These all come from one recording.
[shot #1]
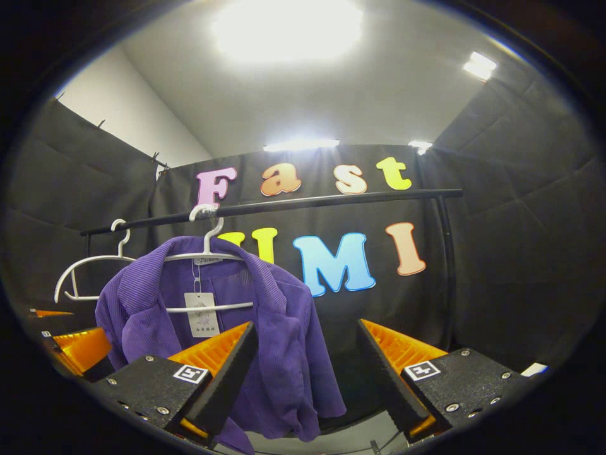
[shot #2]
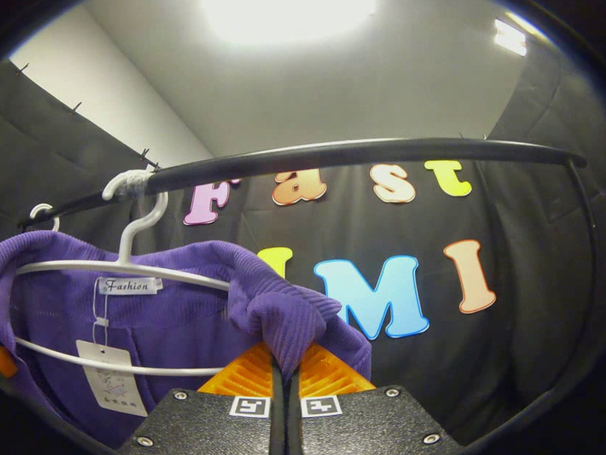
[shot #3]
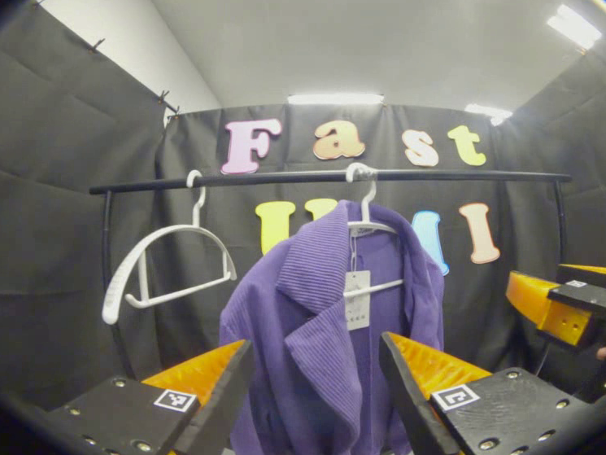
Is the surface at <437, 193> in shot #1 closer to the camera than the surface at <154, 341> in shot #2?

no

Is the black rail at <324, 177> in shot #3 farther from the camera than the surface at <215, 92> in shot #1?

no

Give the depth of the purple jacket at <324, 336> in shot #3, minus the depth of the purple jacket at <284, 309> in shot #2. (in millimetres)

109 mm

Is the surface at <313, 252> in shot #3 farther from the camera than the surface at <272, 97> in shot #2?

no

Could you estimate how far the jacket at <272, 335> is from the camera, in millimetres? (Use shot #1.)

284 mm

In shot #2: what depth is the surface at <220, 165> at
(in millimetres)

140 mm

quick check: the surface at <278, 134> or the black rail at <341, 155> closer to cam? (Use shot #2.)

the black rail at <341, 155>

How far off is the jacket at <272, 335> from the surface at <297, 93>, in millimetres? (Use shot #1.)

2348 mm

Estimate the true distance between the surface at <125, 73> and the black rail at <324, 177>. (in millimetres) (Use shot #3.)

1262 mm

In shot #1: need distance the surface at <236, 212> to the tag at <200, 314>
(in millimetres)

203 mm

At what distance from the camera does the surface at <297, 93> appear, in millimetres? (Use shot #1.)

1738 mm

